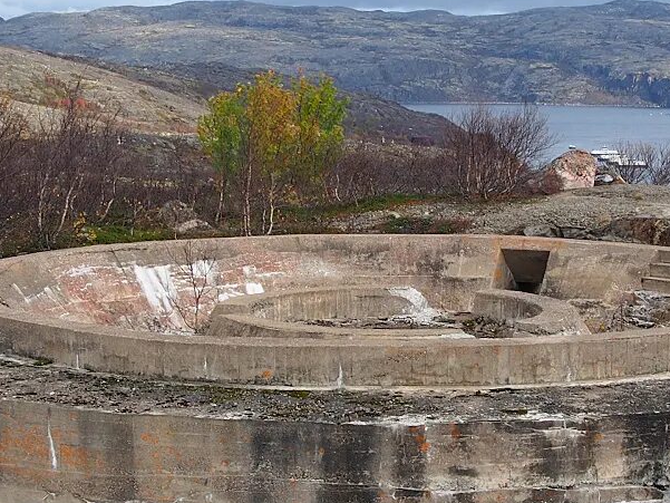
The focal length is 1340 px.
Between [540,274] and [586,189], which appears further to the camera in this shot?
[586,189]

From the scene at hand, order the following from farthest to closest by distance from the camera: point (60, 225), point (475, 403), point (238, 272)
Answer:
1. point (60, 225)
2. point (238, 272)
3. point (475, 403)

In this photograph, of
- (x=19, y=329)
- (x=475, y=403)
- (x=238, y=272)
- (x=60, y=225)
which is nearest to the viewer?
(x=475, y=403)

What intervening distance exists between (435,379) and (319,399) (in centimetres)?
163

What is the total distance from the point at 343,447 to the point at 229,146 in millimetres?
33727

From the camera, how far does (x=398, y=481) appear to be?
648 inches

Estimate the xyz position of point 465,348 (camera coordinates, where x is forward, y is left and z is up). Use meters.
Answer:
(18.07, -1.77, -1.32)

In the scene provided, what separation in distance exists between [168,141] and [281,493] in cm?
6116

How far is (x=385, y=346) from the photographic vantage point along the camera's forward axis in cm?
1809

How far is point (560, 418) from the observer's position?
16.4 metres

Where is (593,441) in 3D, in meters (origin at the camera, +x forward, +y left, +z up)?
(16.47, -3.23, -2.38)

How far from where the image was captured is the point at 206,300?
2863 cm

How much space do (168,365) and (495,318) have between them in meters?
10.4

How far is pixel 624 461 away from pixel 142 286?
13812 mm

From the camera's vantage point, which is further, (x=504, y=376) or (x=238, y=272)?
(x=238, y=272)

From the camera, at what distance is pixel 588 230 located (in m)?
41.0

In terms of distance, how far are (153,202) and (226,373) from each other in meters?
34.0

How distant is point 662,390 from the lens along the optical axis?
58.1 feet

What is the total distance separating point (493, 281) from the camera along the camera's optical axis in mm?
30047

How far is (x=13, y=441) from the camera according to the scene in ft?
58.5

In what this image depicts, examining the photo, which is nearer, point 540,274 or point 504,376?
point 504,376

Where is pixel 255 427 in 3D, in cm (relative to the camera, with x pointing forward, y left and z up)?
(1654, 93, -214)

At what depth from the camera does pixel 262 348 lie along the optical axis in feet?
60.1
